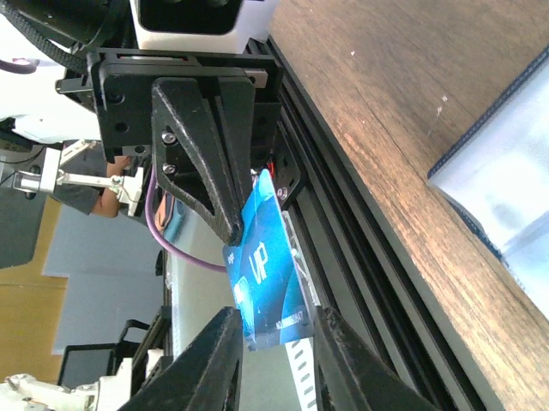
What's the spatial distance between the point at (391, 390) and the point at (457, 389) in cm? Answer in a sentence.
The point at (457, 389) lies at a distance from the point at (391, 390) of about 18.8 cm.

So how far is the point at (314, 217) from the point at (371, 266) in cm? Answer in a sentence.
The point at (314, 217) and the point at (371, 266) are 9.0 cm apart.

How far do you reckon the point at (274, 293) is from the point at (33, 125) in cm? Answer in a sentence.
The distance of the point at (274, 293) from the point at (33, 125) is about 40.5 cm.

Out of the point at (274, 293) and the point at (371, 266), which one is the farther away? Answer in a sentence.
When the point at (274, 293) and the point at (371, 266) are compared by camera distance, the farther is the point at (371, 266).

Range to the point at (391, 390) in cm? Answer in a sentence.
From the lens, the point at (391, 390) is about 5.3 cm away.

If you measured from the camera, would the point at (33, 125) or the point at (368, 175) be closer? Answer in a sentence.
Of the point at (33, 125) and the point at (368, 175), the camera is closer to the point at (368, 175).

